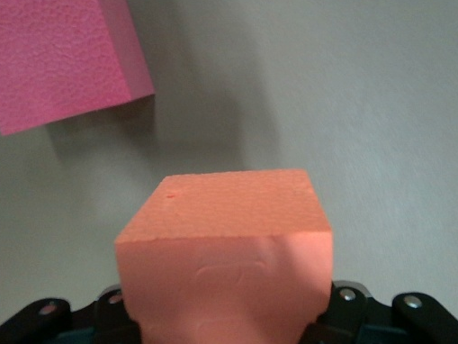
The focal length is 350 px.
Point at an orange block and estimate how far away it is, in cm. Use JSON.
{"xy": [225, 253], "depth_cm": 9.3}
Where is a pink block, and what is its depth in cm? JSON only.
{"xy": [57, 50], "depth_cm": 14.7}
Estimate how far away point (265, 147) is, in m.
0.219
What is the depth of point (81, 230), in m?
0.231
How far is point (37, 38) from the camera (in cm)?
14.5
